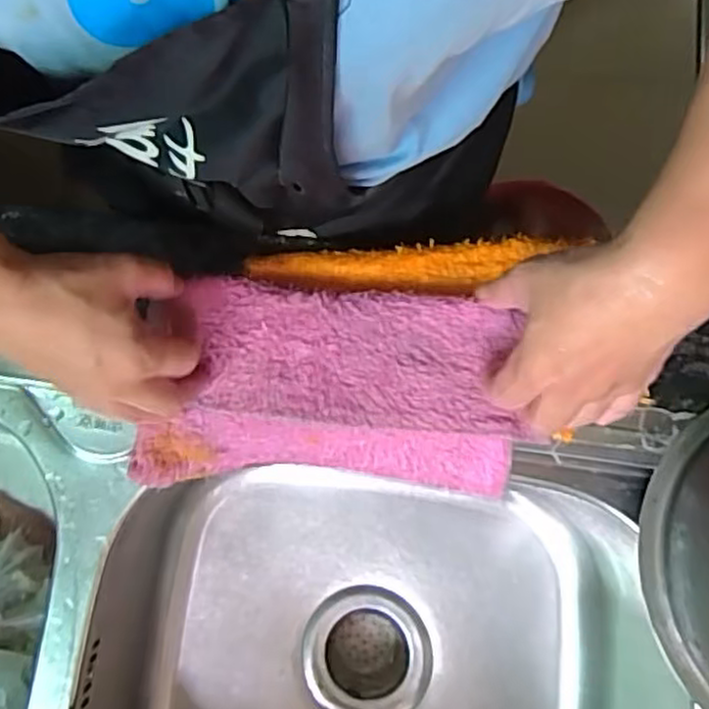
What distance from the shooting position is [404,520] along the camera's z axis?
0.673 meters

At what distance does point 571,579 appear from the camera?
25.87 inches

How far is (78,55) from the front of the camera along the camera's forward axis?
0.240 m

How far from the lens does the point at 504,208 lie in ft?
3.626

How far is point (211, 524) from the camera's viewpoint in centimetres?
65.7

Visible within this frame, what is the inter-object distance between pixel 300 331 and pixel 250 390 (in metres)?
0.049

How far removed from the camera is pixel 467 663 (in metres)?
0.667

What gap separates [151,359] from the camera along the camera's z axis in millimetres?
391

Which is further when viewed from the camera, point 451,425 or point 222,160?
point 451,425

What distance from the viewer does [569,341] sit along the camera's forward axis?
359mm

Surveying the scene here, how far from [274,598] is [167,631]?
0.102m

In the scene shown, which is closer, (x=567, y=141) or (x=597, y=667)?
(x=597, y=667)

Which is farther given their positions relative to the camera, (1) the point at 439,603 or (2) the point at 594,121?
(2) the point at 594,121

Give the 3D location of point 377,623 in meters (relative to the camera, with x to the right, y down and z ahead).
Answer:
(0.018, 0.230, 0.672)

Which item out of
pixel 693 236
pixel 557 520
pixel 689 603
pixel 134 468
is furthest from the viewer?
pixel 557 520

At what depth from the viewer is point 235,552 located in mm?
674

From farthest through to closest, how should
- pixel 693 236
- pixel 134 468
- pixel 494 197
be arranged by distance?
pixel 494 197 > pixel 134 468 > pixel 693 236

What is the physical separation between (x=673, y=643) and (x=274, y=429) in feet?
0.906

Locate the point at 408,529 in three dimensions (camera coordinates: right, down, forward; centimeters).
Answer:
(4.7, 15.1, 67.3)

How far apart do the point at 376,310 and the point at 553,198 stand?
2.385 ft

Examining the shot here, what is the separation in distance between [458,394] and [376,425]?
56 millimetres

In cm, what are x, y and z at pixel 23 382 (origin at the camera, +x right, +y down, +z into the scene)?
(-22.8, 1.7, 49.2)

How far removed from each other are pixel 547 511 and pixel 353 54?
0.476 m
